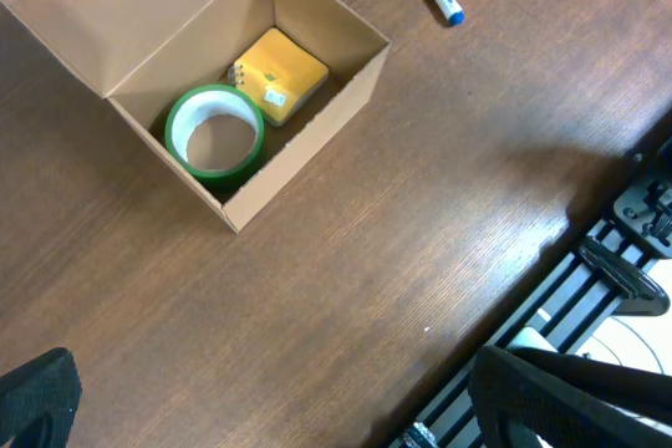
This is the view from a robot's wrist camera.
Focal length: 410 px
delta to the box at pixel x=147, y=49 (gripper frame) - Left 0.11 metres, then up 0.06 metres, then forward 0.29 metres.
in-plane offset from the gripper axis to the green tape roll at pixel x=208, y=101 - Left 0.07 metres, then up 0.01 metres.
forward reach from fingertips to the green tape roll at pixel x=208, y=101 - 0.32 metres.
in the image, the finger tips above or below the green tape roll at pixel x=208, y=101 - Below.
